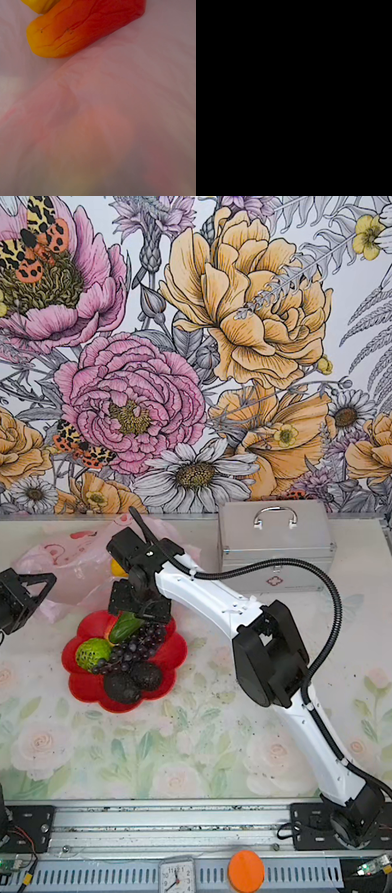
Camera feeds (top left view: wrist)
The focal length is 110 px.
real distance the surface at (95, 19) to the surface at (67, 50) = 0.036 metres
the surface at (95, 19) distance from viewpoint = 0.105 metres
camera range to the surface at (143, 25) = 0.120 metres
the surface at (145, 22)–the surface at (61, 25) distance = 0.080 metres
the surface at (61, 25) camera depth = 0.100 metres
